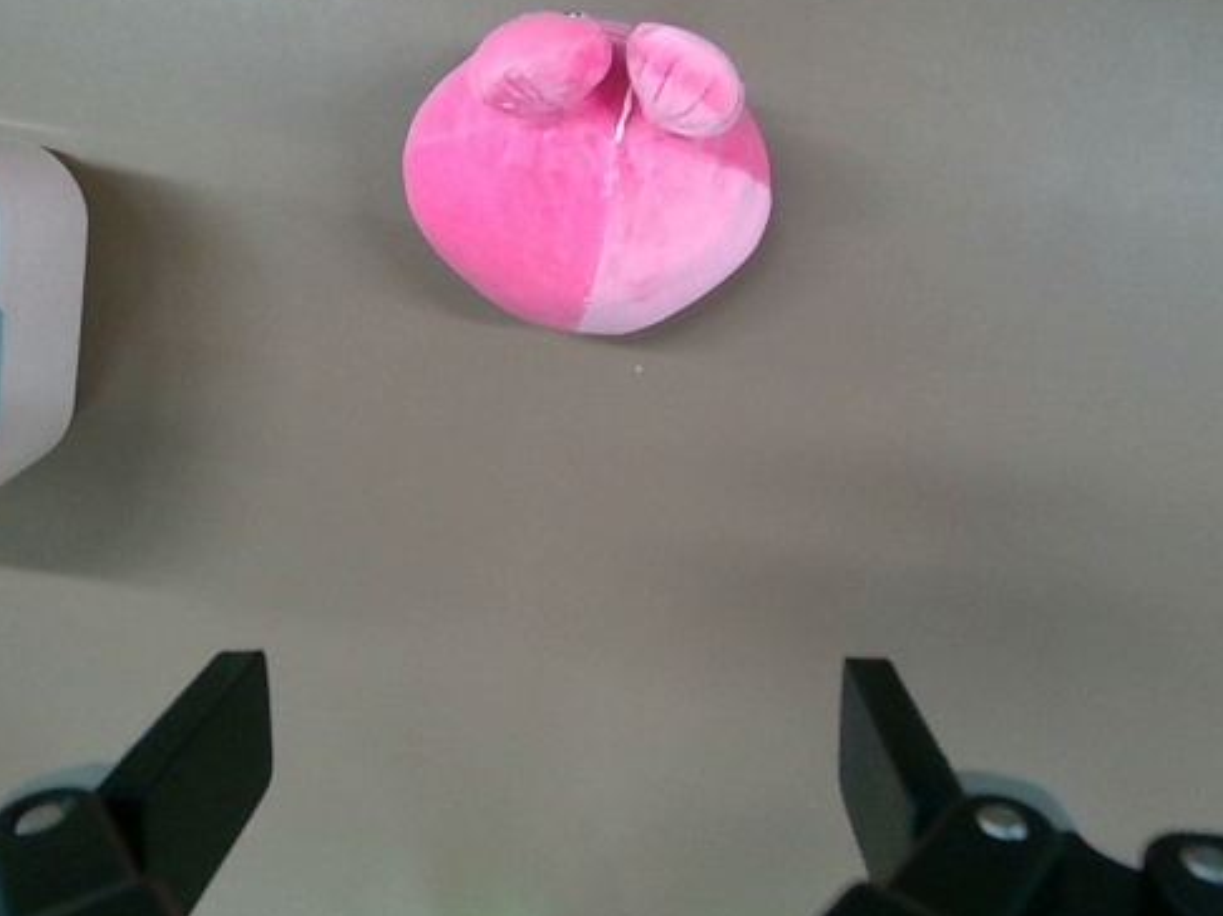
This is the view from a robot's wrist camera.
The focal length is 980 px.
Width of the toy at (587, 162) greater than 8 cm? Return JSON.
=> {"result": true}
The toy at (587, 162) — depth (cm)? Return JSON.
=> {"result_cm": 43.6}
